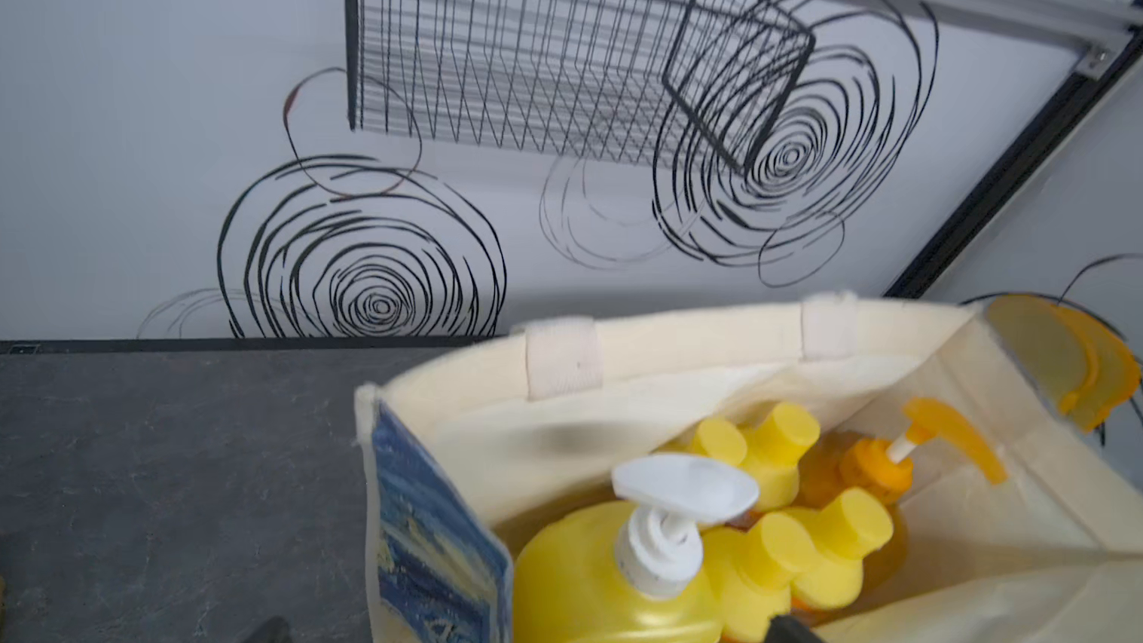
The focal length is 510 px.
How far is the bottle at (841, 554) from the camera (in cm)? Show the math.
Real size ≈ 5.4 cm
Edges: (833, 500), (849, 603)
Size in the image = √((849 − 833)² + (603 − 500)²) = 104 px
Distance = focal length × real size / size in the image = 510 × 5.4 / 104 = 26.5 cm
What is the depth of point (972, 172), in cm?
64.7
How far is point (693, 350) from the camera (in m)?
0.27
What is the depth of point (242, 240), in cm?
52.0
